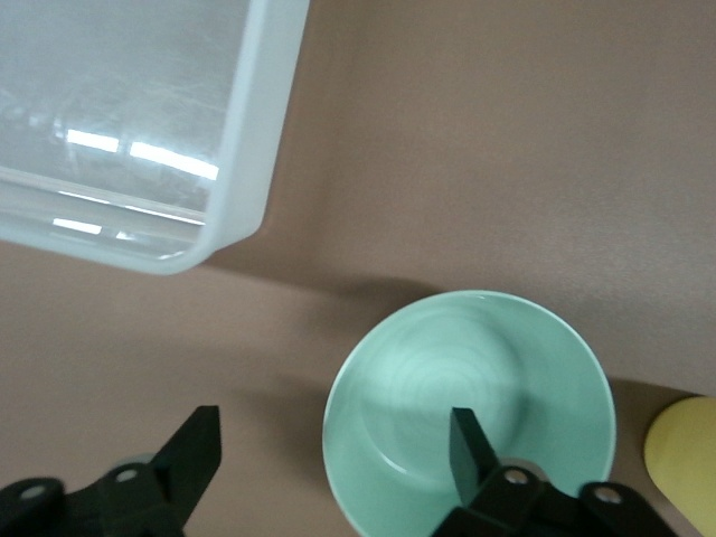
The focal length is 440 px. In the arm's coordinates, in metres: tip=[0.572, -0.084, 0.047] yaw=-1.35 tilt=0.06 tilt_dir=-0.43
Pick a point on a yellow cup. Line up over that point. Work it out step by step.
Yellow cup: at (685, 459)
Where the gripper would land: (335, 418)
Offset right in the image ≈ 0.161 m
Offset up in the image ≈ -0.028 m
Image right, in the arm's axes = (cos(yaw), sin(yaw)) = (cos(-1.35), sin(-1.35)) = (0.219, -0.976)
Image up, in the arm's axes = (-sin(yaw), cos(yaw)) = (0.976, 0.219)
Move = offset right · image right + offset up · image up = 0.161 · (0.219, -0.976) + (-0.028) · (0.976, 0.219) = (0.008, -0.163) m
New position = tip + move = (0.572, -0.084) + (0.008, -0.163) = (0.580, -0.247) m
Length of the move = √(0.008² + (-0.163)²) = 0.163 m
Lined up to begin with (within 0.02 m)? 0.163 ≥ 0.02, so no
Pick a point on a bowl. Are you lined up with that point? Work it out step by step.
Bowl: at (470, 392)
Where the gripper would land: (335, 418)
Offset right in the image ≈ 0.067 m
Offset up in the image ≈ -0.002 m
Image right, in the arm's axes = (cos(yaw), sin(yaw)) = (cos(-1.35), sin(-1.35)) = (0.219, -0.976)
Image up, in the arm's axes = (-sin(yaw), cos(yaw)) = (0.976, 0.219)
Move = offset right · image right + offset up · image up = 0.067 · (0.219, -0.976) + (-0.002) · (0.976, 0.219) = (0.013, -0.066) m
New position = tip + move = (0.572, -0.084) + (0.013, -0.066) = (0.585, -0.150) m
Length of the move = √(0.013² + (-0.066)²) = 0.067 m
Lined up (within 0.02 m)? 0.067 ≥ 0.02, so no
